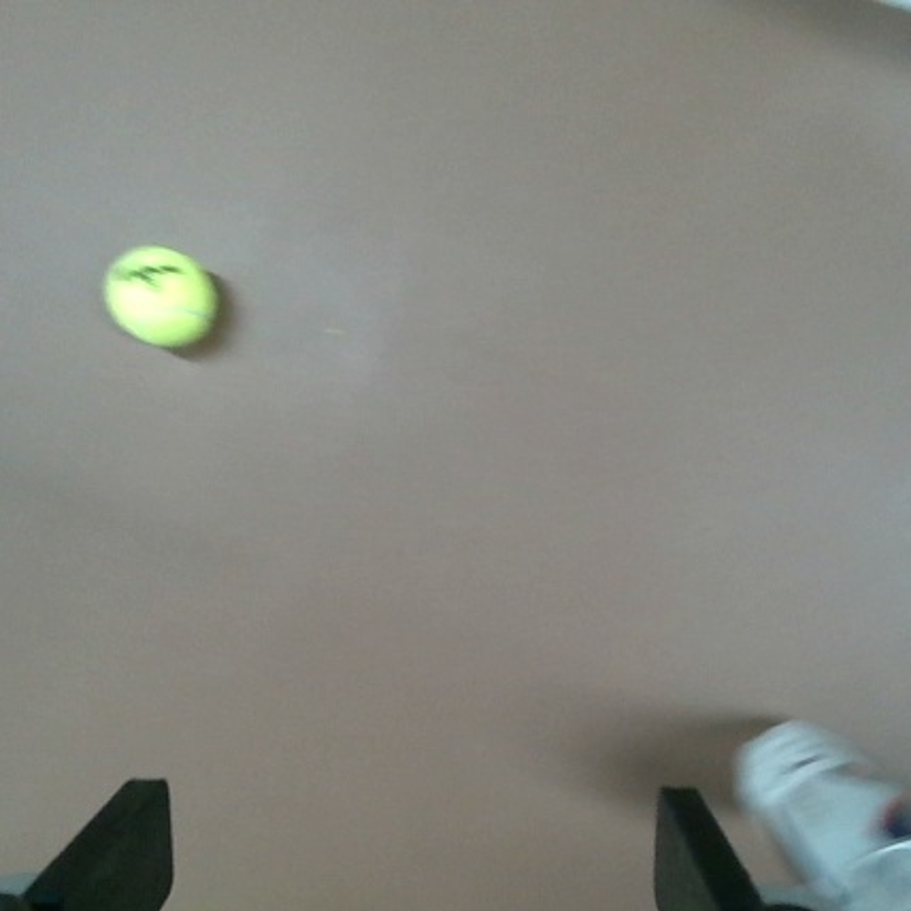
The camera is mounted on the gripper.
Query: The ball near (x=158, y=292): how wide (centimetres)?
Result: 7.6 centimetres.
